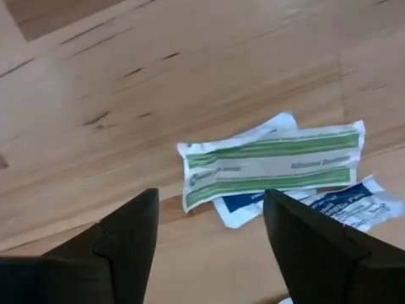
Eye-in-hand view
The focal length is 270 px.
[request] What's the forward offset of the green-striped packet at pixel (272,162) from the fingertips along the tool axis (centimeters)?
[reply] 2.8 cm
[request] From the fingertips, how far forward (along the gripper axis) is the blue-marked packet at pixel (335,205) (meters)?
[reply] 0.032 m
